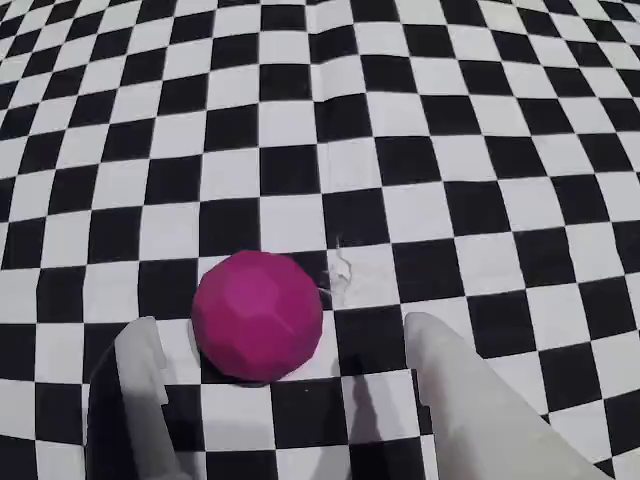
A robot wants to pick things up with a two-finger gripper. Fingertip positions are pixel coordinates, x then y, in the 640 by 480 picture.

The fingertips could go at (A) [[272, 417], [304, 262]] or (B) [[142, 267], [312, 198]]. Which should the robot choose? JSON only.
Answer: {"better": "A", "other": "misses"}

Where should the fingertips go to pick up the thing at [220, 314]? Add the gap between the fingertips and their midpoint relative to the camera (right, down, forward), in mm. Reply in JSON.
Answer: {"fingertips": [[170, 365], [357, 296]], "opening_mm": 57, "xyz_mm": [-26, 26, 147]}

